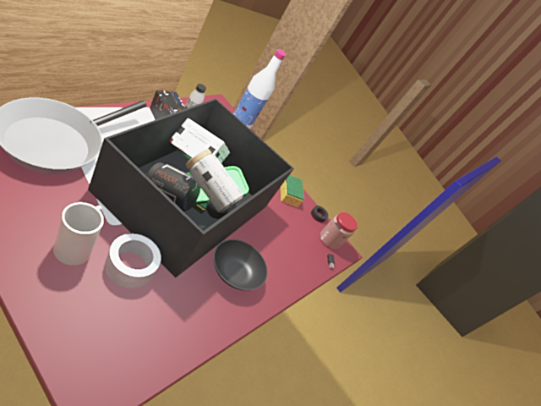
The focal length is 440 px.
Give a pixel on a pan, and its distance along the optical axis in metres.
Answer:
(51, 134), 1.073 metres

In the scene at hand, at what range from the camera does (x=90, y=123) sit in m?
1.113

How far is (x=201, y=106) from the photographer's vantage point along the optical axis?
1181 millimetres

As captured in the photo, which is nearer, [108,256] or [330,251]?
[108,256]

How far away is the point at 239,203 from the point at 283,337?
37.37 inches

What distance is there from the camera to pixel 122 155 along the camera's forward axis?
2.991 feet

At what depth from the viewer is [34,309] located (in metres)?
0.793

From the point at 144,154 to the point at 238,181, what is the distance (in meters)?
0.252

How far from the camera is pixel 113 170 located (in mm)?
944

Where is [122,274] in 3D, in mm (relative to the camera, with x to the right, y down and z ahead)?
(-300, 145, 882)

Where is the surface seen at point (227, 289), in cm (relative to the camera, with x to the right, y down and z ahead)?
(-10.2, 20.6, 103.7)

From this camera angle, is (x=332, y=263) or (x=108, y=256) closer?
(x=108, y=256)

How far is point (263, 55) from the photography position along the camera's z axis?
263.4cm

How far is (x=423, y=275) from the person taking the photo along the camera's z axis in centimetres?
280.2

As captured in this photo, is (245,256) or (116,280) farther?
(245,256)

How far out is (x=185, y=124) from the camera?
1.153 metres

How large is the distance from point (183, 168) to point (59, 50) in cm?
52.4

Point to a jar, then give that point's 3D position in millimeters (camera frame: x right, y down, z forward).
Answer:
(338,230), at (195, 79, 1266)

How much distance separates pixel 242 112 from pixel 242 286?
2.050 feet
